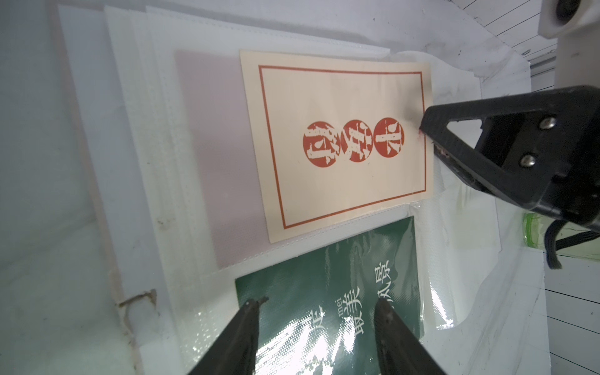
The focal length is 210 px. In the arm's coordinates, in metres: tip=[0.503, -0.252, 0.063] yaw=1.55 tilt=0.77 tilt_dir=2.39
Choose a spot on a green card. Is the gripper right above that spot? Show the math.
Green card: pixel (323, 289)
Where the gripper would land: (277, 283)
Gap right in the picture ≈ 0.033 m
Gap up in the picture ≈ -0.009 m
Picture right, in the arm's axes = (cos(yaw), sin(yaw)) = (cos(1.55), sin(1.55)) = (0.021, 1.000)
Picture up, in the arm's axes = (-sin(yaw), cos(yaw)) = (-1.000, 0.021)
Move = gap right × picture right + gap up × picture up = 0.033 × (0.021, 1.000) + (-0.009) × (-1.000, 0.021) = (0.010, 0.033) m
Goal = tip + move = (0.503, -0.252) + (0.010, 0.033) = (0.513, -0.219) m
Distance to move = √(0.010² + 0.033²) = 0.034 m
Lined up (within 0.02 m)? 0.034 ≥ 0.02, so no
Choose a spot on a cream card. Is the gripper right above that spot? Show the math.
Cream card: pixel (344, 152)
Where the gripper would land: (277, 283)
Gap right in the picture ≈ 0.046 m
Gap up in the picture ≈ 0.078 m
Picture right, in the arm's axes = (cos(yaw), sin(yaw)) = (cos(1.55), sin(1.55)) = (0.021, 1.000)
Picture up, in the arm's axes = (-sin(yaw), cos(yaw)) = (-1.000, 0.021)
Move = gap right × picture right + gap up × picture up = 0.046 × (0.021, 1.000) + 0.078 × (-1.000, 0.021) = (-0.077, 0.048) m
Goal = tip + move = (0.503, -0.252) + (-0.077, 0.048) = (0.426, -0.204) m
Distance to move = √((-0.077)² + 0.048²) = 0.091 m
Lined up (within 0.02 m)? 0.091 ≥ 0.02, so no
